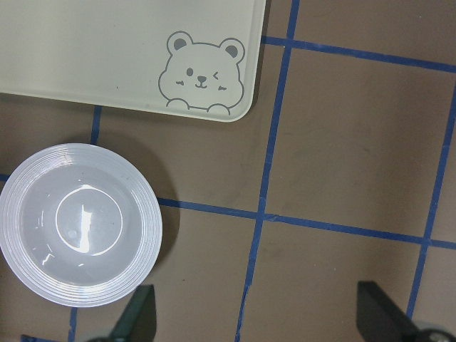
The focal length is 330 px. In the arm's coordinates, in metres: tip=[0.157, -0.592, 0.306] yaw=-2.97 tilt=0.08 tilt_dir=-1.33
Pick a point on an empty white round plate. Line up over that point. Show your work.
Empty white round plate: at (78, 224)
Going straight down, the gripper lands at: (241, 207)
Error right in the image ≈ -0.228 m
Error up in the image ≈ -0.019 m
Image right, in the arm's axes = (cos(yaw), sin(yaw)) = (cos(-2.97), sin(-2.97)) = (-0.985, -0.171)
Image up, in the arm's axes = (-sin(yaw), cos(yaw)) = (0.171, -0.985)
Move = error right × image right + error up × image up = -0.228 × (-0.985, -0.171) + (-0.019) × (0.171, -0.985) = (0.221, 0.058) m
Target = tip + move = (0.157, -0.592) + (0.221, 0.058) = (0.378, -0.534) m
Length of the move = √(0.221² + 0.058²) = 0.228 m
Lined up to begin with (within 0.02 m)? 0.228 ≥ 0.02, so no
